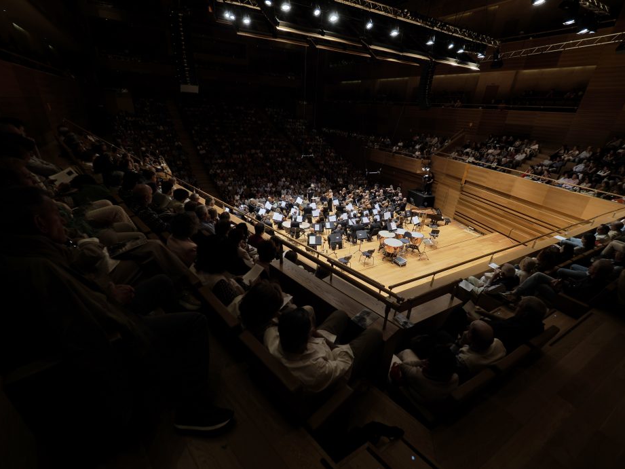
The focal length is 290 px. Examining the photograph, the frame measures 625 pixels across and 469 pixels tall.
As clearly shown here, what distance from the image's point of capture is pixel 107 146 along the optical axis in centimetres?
891

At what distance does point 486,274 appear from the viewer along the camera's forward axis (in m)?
4.09

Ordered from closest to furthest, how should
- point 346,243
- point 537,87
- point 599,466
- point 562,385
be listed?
point 599,466 → point 562,385 → point 346,243 → point 537,87

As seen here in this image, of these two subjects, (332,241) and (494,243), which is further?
(494,243)

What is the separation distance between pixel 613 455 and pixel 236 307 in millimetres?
2731

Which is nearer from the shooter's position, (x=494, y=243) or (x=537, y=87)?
(x=494, y=243)

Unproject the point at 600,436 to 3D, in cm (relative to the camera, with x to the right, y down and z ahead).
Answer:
(204, 143, 203)

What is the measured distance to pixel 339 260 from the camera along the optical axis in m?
7.59

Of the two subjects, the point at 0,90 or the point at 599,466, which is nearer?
the point at 599,466

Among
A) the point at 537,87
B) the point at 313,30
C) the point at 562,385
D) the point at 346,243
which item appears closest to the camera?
the point at 562,385

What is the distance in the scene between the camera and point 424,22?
7.57 m

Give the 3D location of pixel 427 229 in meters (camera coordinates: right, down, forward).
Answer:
(4.37, -0.17, 10.94)

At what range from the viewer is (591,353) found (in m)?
2.78

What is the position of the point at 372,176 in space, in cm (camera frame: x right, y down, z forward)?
(345, -334, 1668)

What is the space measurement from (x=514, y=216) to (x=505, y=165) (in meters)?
1.97

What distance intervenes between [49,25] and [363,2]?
10.2 metres

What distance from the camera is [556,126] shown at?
34.0ft

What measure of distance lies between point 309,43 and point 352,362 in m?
9.08

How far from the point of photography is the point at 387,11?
23.4ft

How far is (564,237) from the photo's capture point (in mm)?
5899

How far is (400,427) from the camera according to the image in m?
1.95

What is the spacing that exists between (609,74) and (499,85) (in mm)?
4423

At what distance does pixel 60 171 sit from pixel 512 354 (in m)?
6.11
